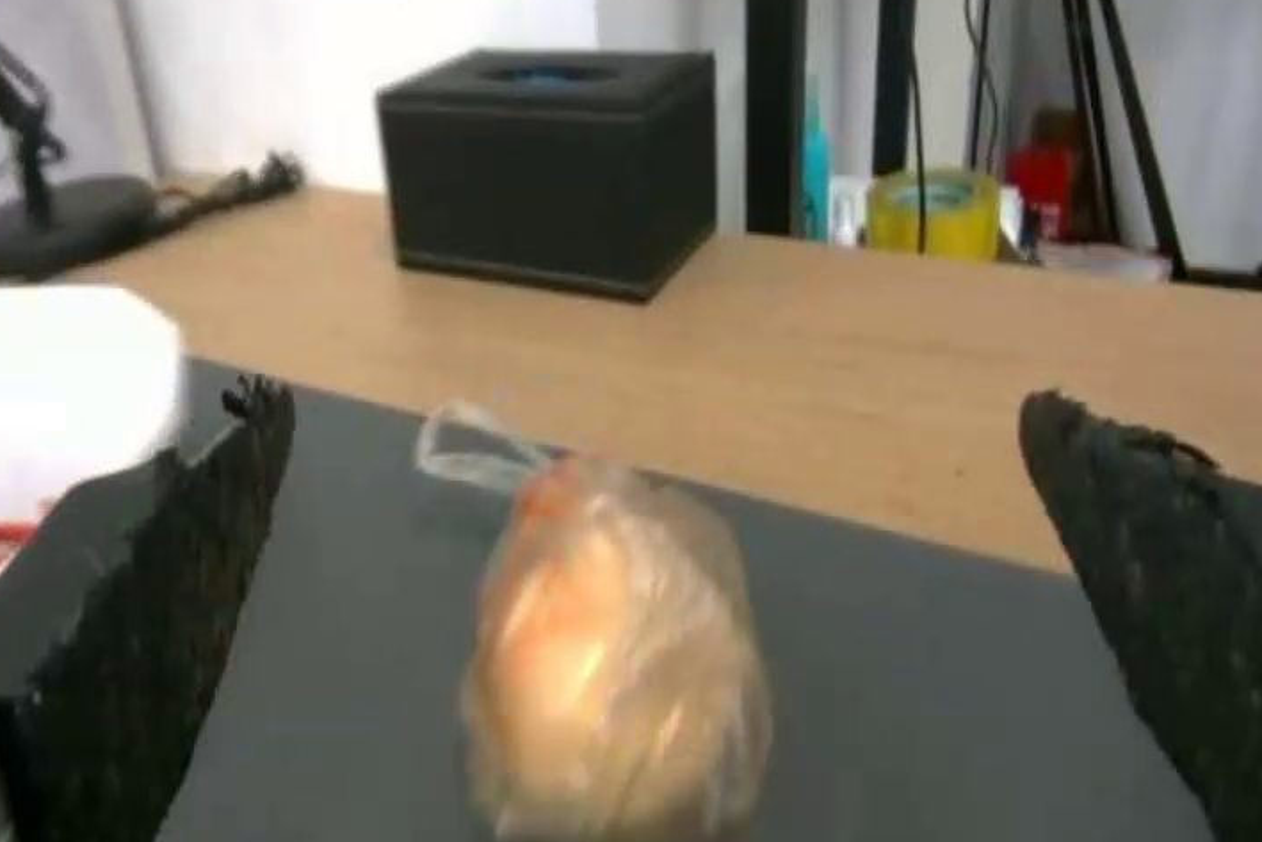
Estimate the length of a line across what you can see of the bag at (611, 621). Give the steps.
Actual size ~ 8.1 cm
Opposite edges: (476, 644), (746, 599)
Size in the image = sqrt((746 - 476)**2 + (644 - 599)**2) = 274 px
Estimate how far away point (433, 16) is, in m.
0.704
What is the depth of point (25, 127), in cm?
72.3
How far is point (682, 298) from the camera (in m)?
0.545
